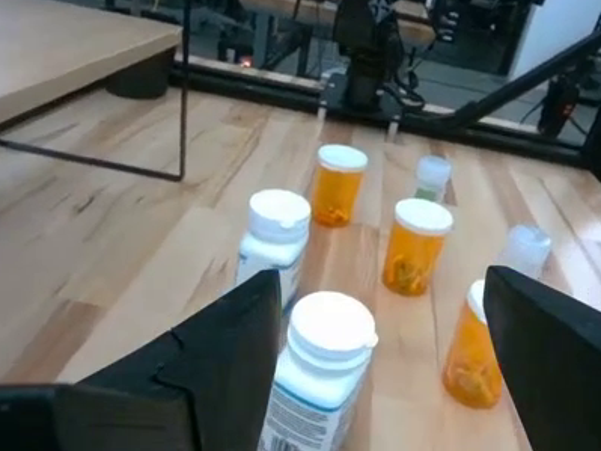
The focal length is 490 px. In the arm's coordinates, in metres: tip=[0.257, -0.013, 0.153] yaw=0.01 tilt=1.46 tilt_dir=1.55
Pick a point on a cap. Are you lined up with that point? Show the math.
Cap: at (341, 157)
Spot straight below the gripper: below the picture
Gap right in the picture ≈ 0.011 m
Gap up in the picture ≈ 0.324 m
Picture right, in the arm's axes = (cos(yaw), sin(yaw)) = (cos(0.01), sin(0.01)) = (1.000, 0.010)
Picture up, in the arm's axes = (-sin(yaw), cos(yaw)) = (-0.010, 1.000)
Move = gap right × picture right + gap up × picture up = 0.011 × (1.000, 0.010) + 0.324 × (-0.010, 1.000) = (0.008, 0.324) m
New position = tip + move = (0.257, -0.013) + (0.008, 0.324) = (0.265, 0.311) m
Distance to move = √(0.008² + 0.324²) = 0.324 m
Lined up (within 0.02 m)? 0.324 ≥ 0.02, so no
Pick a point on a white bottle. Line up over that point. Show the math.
White bottle: at (277, 233)
Spot straight below the gripper: below the picture
Gap right in the picture ≈ -0.029 m
Gap up in the picture ≈ 0.169 m
Picture right, in the arm's axes = (cos(yaw), sin(yaw)) = (cos(0.01), sin(0.01)) = (1.000, 0.010)
Picture up, in the arm's axes = (-sin(yaw), cos(yaw)) = (-0.010, 1.000)
Move = gap right × picture right + gap up × picture up = -0.029 × (1.000, 0.010) + 0.169 × (-0.010, 1.000) = (-0.031, 0.169) m
New position = tip + move = (0.257, -0.013) + (-0.031, 0.169) = (0.226, 0.156) m
Distance to move = √((-0.031)² + 0.169²) = 0.172 m
Lined up to begin with (within 0.02 m)? 0.172 ≥ 0.02, so no
